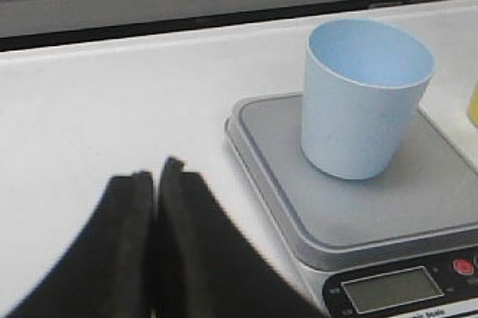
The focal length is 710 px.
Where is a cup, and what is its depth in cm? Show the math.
Location: (366, 67)
Edges: (321, 169), (384, 23)
Apparent size = √((384 - 321)² + (169 - 23)²) = 159 px
Physical size ≈ 10.0 cm
Distance = focal length × physical size / apparent size = 710 × 10.0 / 159 = 44.7 cm
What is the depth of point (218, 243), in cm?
9.4
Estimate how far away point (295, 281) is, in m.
0.421
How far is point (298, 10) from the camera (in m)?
0.704
